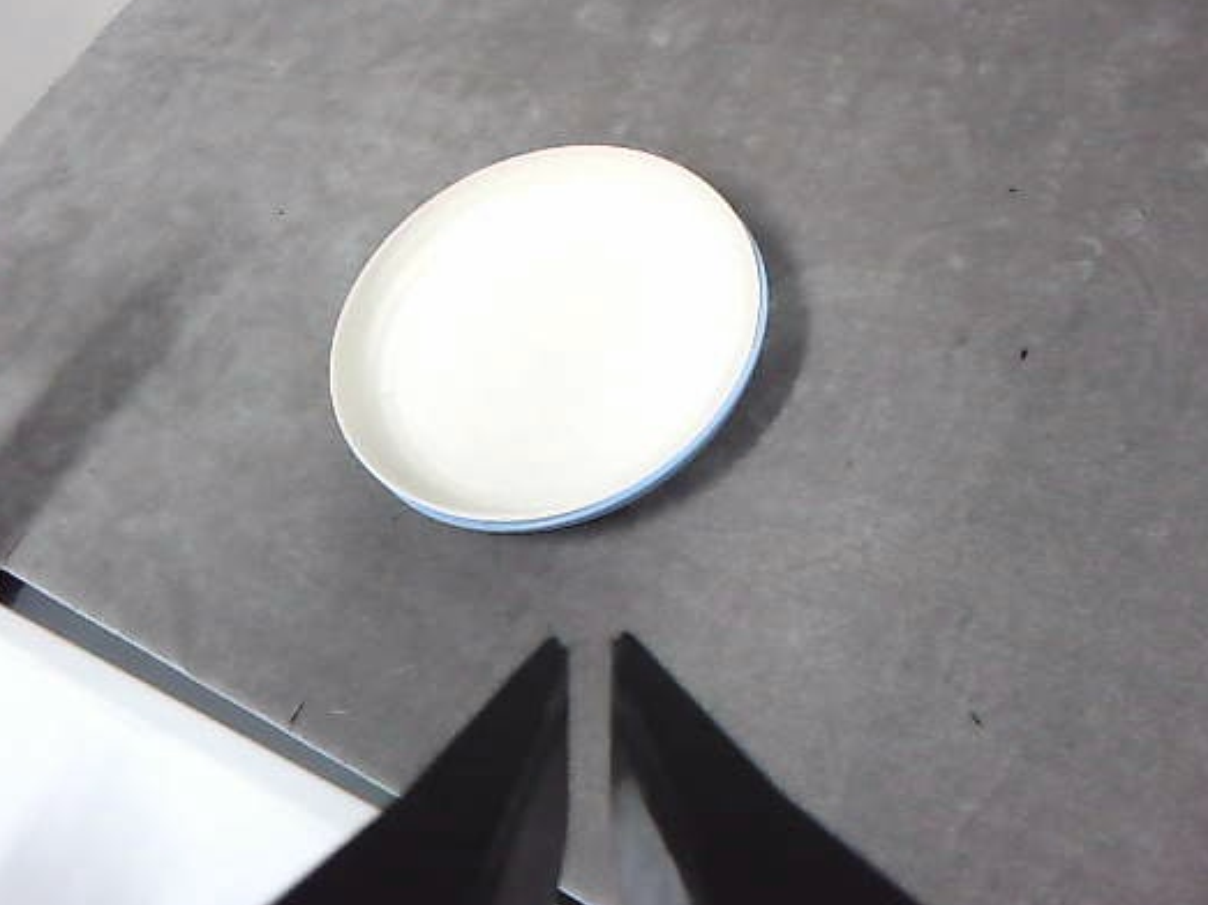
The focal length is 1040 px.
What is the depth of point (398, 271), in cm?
53.2
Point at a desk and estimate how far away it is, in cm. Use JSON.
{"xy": [1028, 218], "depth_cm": 44.6}
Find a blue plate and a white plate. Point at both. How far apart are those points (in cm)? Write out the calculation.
Blue plate: pixel (733, 386), depth: about 41.7 cm
White plate: pixel (546, 324), depth: about 49.8 cm
Offset across the image: about 8.5 cm
Depth offset = 49.8 - 41.7 = 8.1 cm
Distance = sqrt(offset across the image^2 + depth offset^2) = sqrt(8.5^2 + 8.1^2) = 11.7 cm
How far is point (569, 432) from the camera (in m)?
0.457
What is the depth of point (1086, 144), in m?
0.457
